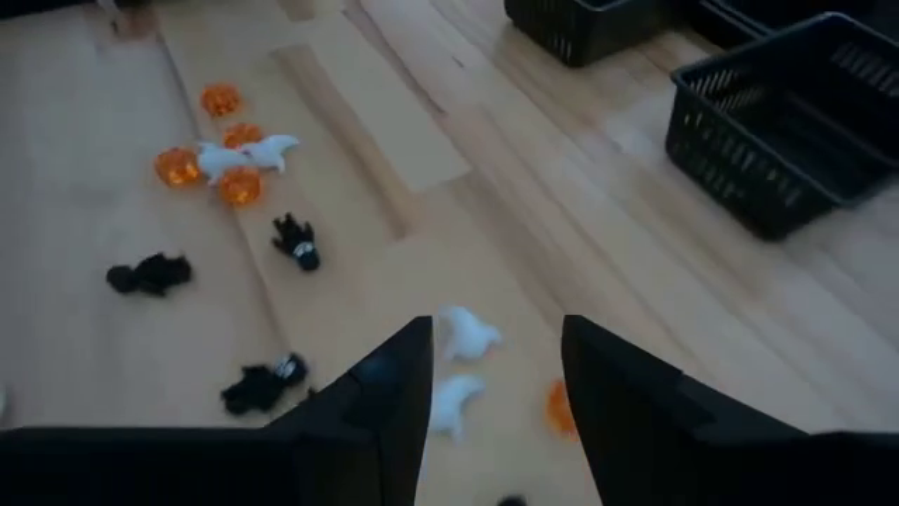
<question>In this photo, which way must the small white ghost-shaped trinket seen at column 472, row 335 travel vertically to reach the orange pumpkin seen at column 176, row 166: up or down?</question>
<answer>Up</answer>
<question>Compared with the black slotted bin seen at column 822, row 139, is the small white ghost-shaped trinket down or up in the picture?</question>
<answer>Down</answer>
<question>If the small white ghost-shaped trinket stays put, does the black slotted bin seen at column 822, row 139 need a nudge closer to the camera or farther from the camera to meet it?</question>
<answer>Closer</answer>
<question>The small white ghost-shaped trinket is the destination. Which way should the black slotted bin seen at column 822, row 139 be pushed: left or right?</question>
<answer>Left</answer>
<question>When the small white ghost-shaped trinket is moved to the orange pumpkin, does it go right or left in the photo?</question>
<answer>Left</answer>
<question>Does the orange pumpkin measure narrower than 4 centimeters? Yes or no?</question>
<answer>Yes</answer>
